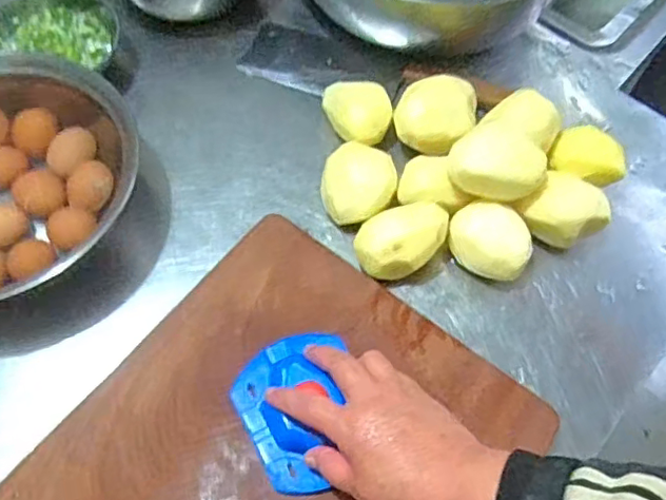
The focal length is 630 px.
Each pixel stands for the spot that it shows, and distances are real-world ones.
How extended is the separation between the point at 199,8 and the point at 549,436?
625mm

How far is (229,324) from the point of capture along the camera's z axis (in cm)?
57.0

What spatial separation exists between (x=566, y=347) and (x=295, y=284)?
10.33 inches

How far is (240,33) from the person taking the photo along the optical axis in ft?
2.607

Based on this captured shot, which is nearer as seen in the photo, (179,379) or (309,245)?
(179,379)

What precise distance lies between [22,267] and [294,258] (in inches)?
9.75

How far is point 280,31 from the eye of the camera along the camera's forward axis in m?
0.775

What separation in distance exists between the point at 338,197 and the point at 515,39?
1.157ft

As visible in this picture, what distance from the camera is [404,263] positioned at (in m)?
0.591

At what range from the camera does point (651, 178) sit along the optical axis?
2.292ft

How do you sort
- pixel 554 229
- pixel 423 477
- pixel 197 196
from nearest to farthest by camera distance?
pixel 423 477 < pixel 554 229 < pixel 197 196

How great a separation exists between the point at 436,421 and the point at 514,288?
232 mm

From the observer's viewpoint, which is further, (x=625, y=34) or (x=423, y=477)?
(x=625, y=34)

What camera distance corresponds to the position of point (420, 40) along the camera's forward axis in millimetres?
716

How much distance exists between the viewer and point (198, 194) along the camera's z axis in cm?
66.7

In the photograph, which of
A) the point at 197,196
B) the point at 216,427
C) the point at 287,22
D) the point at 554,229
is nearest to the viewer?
the point at 216,427

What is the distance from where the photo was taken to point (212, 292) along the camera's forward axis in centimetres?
58.8

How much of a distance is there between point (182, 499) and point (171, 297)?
0.201 meters

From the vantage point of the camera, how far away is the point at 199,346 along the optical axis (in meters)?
0.560

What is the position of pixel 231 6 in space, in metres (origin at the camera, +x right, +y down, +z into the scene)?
(-0.128, -0.307, 0.803)

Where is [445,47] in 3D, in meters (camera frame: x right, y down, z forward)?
(0.126, -0.227, 0.711)

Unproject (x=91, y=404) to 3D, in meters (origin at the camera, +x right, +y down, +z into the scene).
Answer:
(-0.202, 0.129, 0.534)

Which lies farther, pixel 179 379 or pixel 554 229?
pixel 554 229
